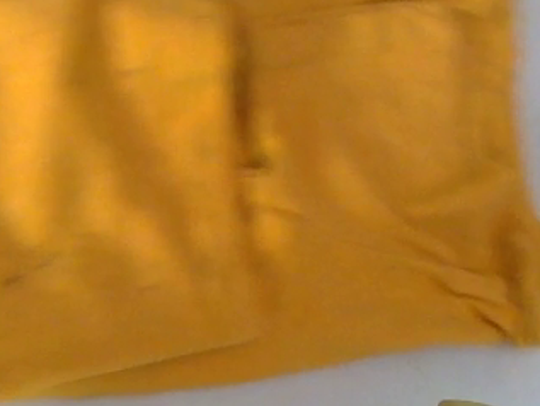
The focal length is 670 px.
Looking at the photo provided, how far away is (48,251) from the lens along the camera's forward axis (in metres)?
0.26

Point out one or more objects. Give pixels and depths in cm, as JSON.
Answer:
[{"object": "t-shirt", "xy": [96, 140], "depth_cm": 26.6}]

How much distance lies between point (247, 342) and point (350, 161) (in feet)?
0.36

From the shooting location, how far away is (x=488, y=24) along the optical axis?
1.439 feet

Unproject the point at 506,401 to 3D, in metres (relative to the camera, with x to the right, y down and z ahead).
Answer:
(0.141, 0.119, 0.422)

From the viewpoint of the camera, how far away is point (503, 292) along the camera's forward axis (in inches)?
16.21

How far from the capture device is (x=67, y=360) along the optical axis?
0.25m

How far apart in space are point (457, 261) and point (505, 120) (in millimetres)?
115

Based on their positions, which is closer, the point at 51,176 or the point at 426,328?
the point at 51,176

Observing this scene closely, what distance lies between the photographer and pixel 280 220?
1.051ft

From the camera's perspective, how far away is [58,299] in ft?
0.83

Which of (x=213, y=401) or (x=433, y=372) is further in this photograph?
(x=433, y=372)

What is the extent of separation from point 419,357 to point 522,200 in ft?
0.42

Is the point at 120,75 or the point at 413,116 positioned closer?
the point at 120,75

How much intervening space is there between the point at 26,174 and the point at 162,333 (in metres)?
0.09

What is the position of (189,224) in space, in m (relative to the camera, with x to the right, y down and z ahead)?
(-0.036, 0.009, 0.294)

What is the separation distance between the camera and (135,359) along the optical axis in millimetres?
268

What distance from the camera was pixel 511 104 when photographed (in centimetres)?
46.5
